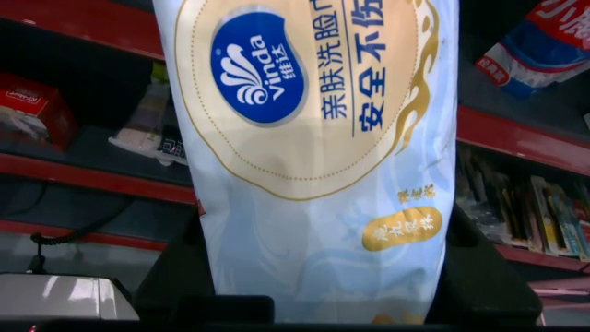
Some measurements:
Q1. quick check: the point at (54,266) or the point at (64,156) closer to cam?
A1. Of the point at (54,266) and the point at (64,156), the camera is closer to the point at (64,156).

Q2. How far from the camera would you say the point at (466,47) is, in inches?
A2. From the viewpoint of this photo, the point at (466,47) is 16.6 in away.

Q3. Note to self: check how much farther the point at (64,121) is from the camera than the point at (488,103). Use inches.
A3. The difference in camera distance, the point at (64,121) minus the point at (488,103), is 7.8 in.

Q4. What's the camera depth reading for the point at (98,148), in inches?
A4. Seen from the camera, the point at (98,148) lies at a depth of 24.9 in.

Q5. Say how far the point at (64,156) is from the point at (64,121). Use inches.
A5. The Euclidean distance from the point at (64,156) to the point at (64,121) measures 3.0 in.

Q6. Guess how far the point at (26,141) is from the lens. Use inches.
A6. Relative to the camera, the point at (26,141) sits at a depth of 23.0 in.

